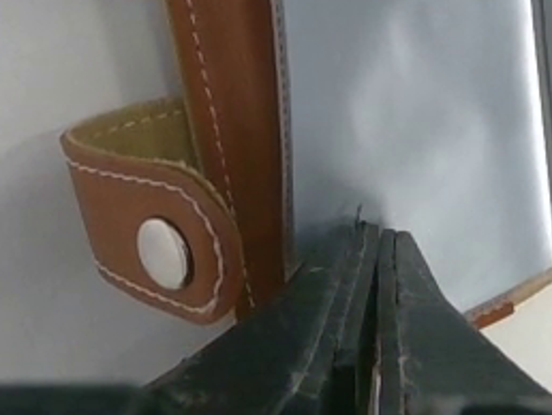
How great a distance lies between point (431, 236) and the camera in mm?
156

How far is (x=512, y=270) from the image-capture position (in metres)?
0.165

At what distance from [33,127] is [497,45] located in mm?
80

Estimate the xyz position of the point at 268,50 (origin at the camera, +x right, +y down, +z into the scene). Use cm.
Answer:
(-0.1, -2.5, 13.3)

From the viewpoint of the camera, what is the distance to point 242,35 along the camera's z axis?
0.131 metres

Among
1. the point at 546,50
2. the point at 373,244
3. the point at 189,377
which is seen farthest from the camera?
the point at 546,50

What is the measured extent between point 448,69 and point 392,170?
21 mm

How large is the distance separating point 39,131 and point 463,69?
72 mm

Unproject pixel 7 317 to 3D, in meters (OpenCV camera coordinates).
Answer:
(-0.042, 0.017, 0.141)

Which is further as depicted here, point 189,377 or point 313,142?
point 313,142

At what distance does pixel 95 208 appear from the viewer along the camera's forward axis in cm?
13.2

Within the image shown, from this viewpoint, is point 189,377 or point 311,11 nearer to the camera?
point 189,377

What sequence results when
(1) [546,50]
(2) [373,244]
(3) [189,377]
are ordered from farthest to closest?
1. (1) [546,50]
2. (2) [373,244]
3. (3) [189,377]

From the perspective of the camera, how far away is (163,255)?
124 millimetres

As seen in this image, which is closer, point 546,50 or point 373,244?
point 373,244

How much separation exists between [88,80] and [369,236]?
0.050m

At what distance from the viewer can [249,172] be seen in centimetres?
13.8

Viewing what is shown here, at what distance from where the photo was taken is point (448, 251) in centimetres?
15.8

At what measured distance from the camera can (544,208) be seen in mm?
165

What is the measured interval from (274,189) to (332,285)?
0.112 ft

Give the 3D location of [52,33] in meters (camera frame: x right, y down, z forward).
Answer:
(-0.033, -0.026, 0.130)

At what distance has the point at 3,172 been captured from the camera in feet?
0.438

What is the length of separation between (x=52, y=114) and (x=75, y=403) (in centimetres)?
10.3
